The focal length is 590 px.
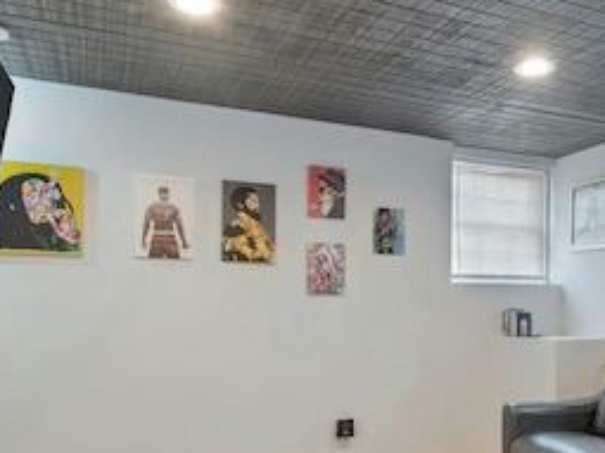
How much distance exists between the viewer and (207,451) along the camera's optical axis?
11.2 feet

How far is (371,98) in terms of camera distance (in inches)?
135

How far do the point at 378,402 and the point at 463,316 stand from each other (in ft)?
2.86

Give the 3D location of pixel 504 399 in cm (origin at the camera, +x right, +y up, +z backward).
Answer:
(147, -125, -394)

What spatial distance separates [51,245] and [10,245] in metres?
0.18

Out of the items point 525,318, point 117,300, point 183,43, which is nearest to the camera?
point 183,43

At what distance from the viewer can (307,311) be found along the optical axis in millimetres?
3694

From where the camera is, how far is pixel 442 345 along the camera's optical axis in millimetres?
3931

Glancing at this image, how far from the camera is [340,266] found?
12.4 feet

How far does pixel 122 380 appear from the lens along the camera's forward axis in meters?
3.35

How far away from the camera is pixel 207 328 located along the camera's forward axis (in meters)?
3.52

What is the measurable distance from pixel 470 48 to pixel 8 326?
267cm

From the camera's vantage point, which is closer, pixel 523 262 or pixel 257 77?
pixel 257 77

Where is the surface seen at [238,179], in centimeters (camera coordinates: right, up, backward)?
(-34, 24, -368)

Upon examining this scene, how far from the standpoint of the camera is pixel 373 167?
3.96 meters

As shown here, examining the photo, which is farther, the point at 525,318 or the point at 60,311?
the point at 525,318

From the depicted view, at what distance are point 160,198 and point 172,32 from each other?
103 centimetres

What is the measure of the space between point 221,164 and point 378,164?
3.32 feet

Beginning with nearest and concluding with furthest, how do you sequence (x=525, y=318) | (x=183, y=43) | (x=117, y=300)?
(x=183, y=43) → (x=117, y=300) → (x=525, y=318)

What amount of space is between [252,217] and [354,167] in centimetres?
76

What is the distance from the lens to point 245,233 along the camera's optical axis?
3.63 metres

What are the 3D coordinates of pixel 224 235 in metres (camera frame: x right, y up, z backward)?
(-0.42, -0.09, -3.60)

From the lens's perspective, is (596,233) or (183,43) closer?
(183,43)
